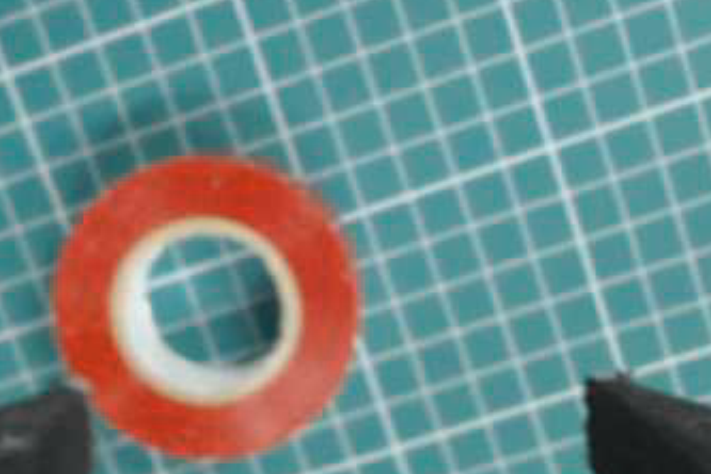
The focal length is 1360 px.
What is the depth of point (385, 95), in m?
0.27
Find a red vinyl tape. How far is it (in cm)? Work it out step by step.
Position in the image: (188, 408)
Opposite edges: (56, 307), (357, 307)
Span in the image = 357 - 56 = 301 px
Real span ~ 5.8 cm
Depth = focal length * real span / span in the image = 1360 * 5.8 / 301 = 26.2 cm
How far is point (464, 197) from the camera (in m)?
0.27
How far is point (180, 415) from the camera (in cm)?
26.6
